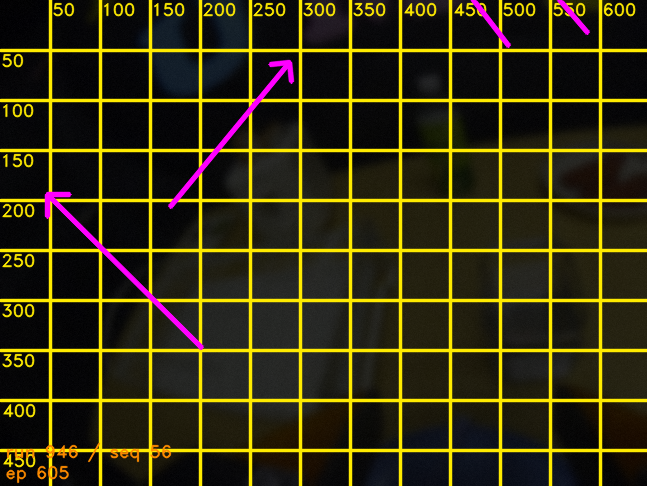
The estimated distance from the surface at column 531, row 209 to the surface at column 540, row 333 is 0.219 m.
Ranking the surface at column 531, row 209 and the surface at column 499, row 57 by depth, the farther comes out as the surface at column 499, row 57.
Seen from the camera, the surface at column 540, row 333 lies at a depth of 0.253 m.
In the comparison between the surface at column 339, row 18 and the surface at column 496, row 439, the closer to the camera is the surface at column 496, row 439.
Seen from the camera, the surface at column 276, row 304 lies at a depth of 0.473 m.
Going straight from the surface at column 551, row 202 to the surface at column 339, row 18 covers 0.578 m.
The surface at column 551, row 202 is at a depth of 0.385 m.
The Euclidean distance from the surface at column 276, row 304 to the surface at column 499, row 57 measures 0.653 m.
